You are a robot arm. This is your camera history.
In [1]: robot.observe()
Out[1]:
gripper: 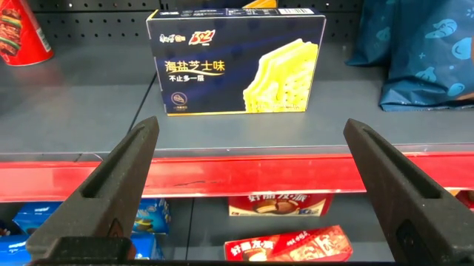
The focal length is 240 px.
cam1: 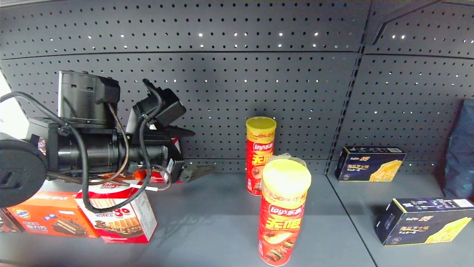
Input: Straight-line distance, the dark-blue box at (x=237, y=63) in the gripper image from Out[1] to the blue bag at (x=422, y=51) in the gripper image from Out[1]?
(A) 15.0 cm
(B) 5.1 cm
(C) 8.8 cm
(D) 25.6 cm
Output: D
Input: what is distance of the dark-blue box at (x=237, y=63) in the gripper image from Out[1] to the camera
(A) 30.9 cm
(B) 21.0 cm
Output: A
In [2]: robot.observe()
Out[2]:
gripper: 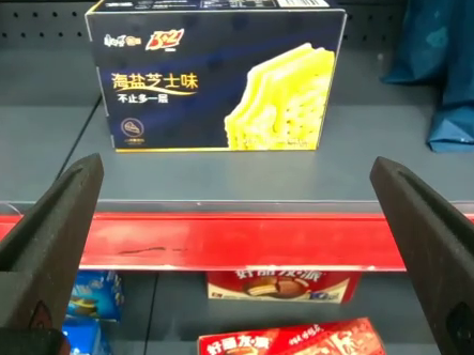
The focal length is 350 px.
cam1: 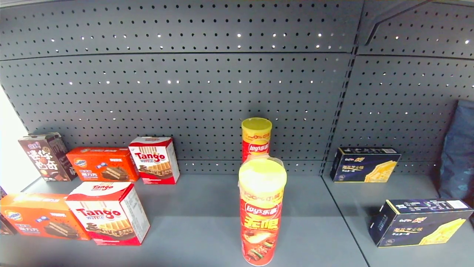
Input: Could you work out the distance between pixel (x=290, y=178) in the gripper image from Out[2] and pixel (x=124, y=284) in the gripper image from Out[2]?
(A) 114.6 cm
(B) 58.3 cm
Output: B
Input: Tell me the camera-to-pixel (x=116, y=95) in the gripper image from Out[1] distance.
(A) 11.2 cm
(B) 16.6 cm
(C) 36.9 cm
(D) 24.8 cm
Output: C
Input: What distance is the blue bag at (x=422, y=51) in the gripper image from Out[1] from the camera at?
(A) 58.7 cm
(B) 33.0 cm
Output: B
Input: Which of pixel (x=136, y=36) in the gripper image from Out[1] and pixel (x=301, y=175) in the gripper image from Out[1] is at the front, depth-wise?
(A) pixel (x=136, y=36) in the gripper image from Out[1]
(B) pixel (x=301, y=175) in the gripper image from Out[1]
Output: B
